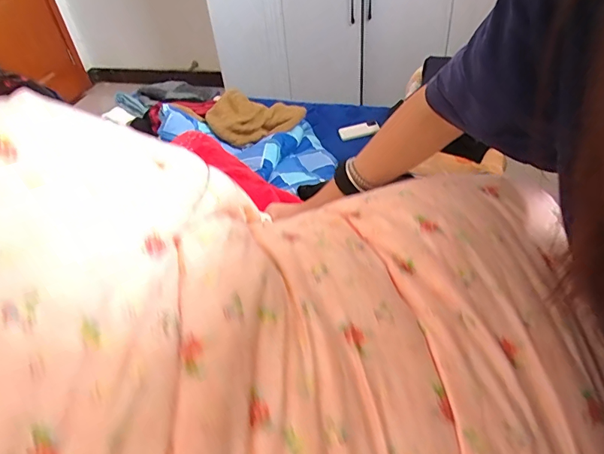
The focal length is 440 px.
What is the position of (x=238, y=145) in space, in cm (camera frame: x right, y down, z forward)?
(-20.9, -26.8, 143.9)

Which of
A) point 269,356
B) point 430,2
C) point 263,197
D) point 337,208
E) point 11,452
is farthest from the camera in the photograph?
point 430,2

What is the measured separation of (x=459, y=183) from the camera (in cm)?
46.9

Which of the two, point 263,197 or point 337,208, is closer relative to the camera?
point 337,208

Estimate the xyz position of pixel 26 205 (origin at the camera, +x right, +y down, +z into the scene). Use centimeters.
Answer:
(-16.4, -1.3, 26.1)

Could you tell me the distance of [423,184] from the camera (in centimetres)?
48.3

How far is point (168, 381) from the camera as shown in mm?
255

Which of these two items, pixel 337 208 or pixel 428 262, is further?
pixel 337 208

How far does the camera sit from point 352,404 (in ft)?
0.970

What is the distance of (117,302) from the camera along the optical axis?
0.834 feet

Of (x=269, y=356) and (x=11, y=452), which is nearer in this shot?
(x=11, y=452)

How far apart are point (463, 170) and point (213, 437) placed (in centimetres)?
120.1

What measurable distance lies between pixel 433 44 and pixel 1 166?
2103 mm

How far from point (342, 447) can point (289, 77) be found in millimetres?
2411

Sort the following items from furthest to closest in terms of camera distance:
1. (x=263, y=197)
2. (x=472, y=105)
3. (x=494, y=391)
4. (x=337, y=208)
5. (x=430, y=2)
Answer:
(x=430, y=2), (x=263, y=197), (x=337, y=208), (x=472, y=105), (x=494, y=391)

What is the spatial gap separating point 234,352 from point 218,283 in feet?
0.180

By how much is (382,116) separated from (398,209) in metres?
1.346

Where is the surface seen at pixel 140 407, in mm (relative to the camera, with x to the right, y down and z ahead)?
(-90, 100, 243)

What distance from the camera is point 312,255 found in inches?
15.26

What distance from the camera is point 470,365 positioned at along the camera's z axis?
33.5 centimetres

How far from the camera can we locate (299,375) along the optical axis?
291 millimetres

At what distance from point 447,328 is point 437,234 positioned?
0.295 feet

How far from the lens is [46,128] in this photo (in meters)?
0.319
